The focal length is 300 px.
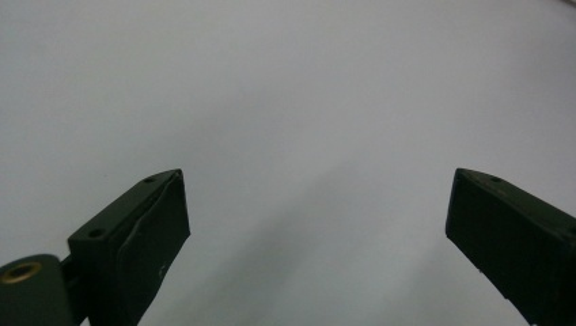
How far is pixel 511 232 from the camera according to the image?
7.1 cm

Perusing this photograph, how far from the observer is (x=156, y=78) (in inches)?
8.00

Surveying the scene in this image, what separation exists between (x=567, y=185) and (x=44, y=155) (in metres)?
0.315

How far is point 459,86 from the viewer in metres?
0.218

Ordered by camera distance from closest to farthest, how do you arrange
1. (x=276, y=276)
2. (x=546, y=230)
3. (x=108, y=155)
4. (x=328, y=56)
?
(x=546, y=230) → (x=276, y=276) → (x=108, y=155) → (x=328, y=56)

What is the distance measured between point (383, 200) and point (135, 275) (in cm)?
13.7

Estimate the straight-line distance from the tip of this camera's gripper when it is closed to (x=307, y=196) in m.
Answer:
0.055

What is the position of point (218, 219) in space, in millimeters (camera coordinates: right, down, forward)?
(-38, 30, 158)

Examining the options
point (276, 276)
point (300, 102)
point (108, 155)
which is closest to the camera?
point (276, 276)

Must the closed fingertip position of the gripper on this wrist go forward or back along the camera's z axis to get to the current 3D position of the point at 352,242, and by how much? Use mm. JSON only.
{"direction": "forward", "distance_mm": 43}

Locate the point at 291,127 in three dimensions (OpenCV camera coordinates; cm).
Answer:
(0.2, -2.3, 19.0)

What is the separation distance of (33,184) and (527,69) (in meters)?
0.348

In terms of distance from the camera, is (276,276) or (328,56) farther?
(328,56)

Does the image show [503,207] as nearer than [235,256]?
Yes

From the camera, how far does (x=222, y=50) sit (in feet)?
0.724

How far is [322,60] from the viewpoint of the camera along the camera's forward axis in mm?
221

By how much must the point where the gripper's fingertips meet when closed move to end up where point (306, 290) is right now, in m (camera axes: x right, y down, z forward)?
(-0.001, 0.054, 0.030)

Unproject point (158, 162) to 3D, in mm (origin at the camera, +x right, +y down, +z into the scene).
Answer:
(-76, -1, 172)

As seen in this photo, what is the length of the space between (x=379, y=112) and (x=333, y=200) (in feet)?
0.245

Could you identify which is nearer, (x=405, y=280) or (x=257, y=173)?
(x=405, y=280)

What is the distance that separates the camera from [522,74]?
0.750 feet

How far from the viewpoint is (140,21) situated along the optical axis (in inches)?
9.06

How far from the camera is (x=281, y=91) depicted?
8.04 inches

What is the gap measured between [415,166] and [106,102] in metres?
0.201

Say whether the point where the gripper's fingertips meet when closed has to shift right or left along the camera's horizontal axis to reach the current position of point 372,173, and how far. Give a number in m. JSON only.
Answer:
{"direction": "right", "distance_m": 0.041}

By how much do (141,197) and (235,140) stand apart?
0.367ft

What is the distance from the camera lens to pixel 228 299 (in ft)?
0.456
